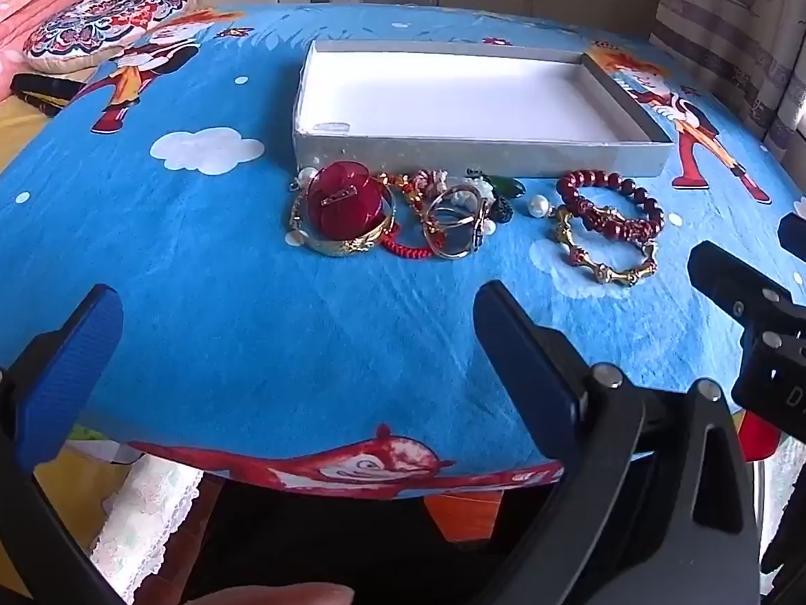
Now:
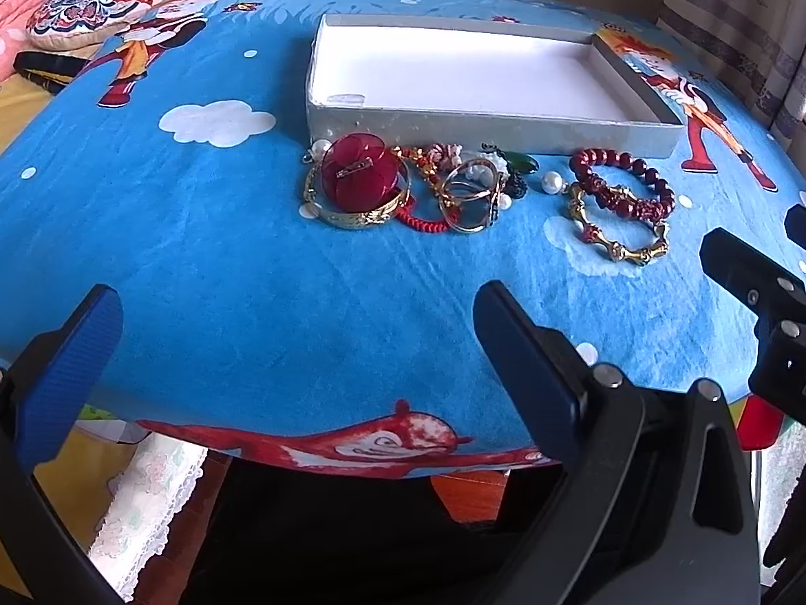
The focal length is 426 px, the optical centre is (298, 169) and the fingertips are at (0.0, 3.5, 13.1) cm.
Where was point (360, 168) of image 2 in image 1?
[345, 196]
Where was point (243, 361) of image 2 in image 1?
[228, 387]
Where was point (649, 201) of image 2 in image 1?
[637, 221]
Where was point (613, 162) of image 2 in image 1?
[601, 183]
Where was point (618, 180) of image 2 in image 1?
[606, 201]
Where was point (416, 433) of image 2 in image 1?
[398, 456]
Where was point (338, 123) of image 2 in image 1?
[325, 151]
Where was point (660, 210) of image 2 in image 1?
[648, 230]
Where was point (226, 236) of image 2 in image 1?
[213, 264]
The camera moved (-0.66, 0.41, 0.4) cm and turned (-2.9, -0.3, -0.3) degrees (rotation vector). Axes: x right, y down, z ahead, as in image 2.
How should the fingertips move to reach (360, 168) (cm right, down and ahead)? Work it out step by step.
Same point in image 1: (345, 196)
Lens distortion: small
Corrected for the turn = (345, 196) rotated by (2.9, 0.3, 0.3) degrees = (347, 175)
Shift in x = 347 - 360 = -13 px
Pixels from centre = 347 - 298 = 49 px
Depth = (focal length * move right - pixels from centre * move ahead) / shift = (426 * (-0.66) - 49 * 0.4) / (-13) = (-281.16 - 19.6) / (-13) = -300.76 / (-13) = 23.1 cm
Right of the camera = (x - centre x) * depth / focal length = (360 - 298) * 23.1 / 426 = 3.4 cm
Down from the camera = (y - centre y) * depth / focal length = (168 - 169) * 23.1 / 426 = -0.1 cm
From the fingertips = (right, down, depth) - fingertips = (3.4, -0.1, 23.1) - (0.0, 3.5, 13.1) = (3.4, -3.6, 10.0) cm
Between the fingers? no
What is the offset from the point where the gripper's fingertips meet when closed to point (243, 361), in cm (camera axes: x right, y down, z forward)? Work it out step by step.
Same point in image 1: (228, 387)
Lens distortion: too large to triangulate
Depth ≈ 16.7 cm
Right of the camera ≈ -2.4 cm
Down from the camera ≈ 8.2 cm
From the fingertips = (right, down, depth) - fingertips = (-2.4, 8.2, 16.7) - (0.0, 3.5, 13.1) = (-2.4, 4.7, 3.6) cm
Between the fingers? no
